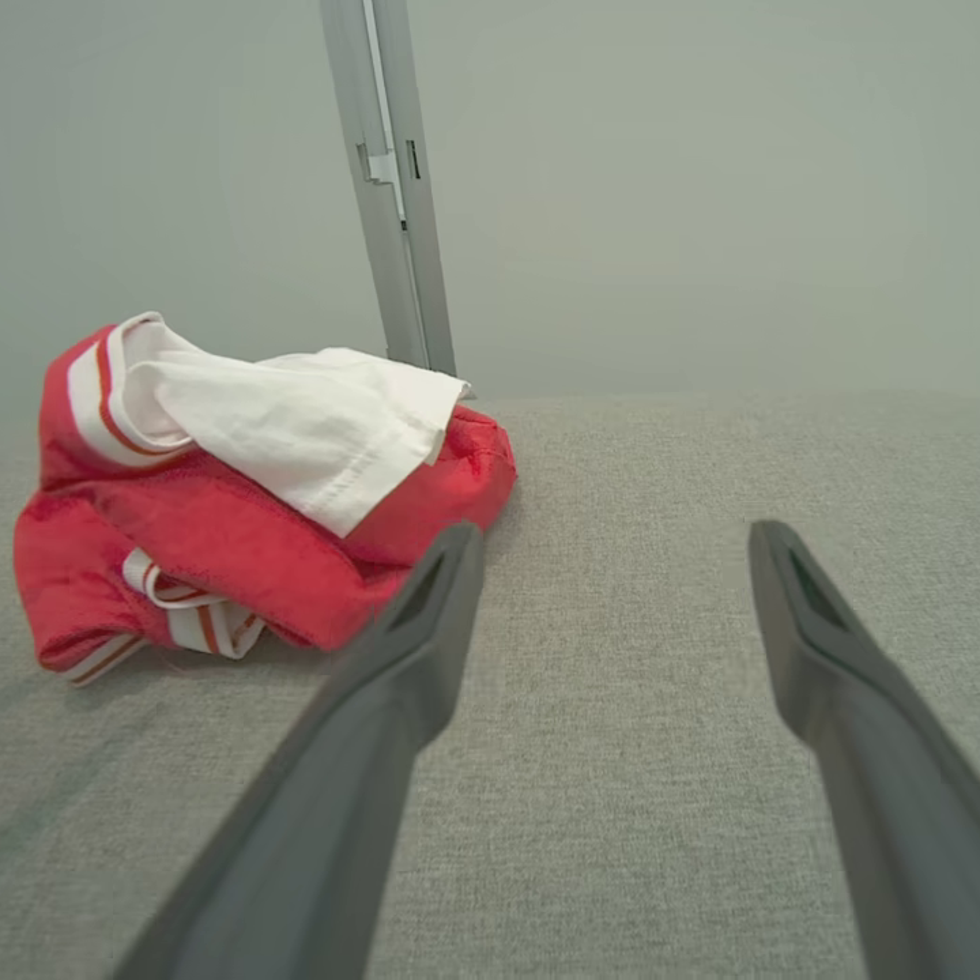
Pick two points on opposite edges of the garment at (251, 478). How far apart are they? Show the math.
Physical span ≈ 19.4 cm
Edge pixels: (23, 511), (507, 443)
Span in the image = √((507 - 23)² + (511 - 443)²) = 489 px
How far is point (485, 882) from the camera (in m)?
0.186
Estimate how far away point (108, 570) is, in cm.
23.7
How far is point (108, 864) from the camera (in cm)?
18.9
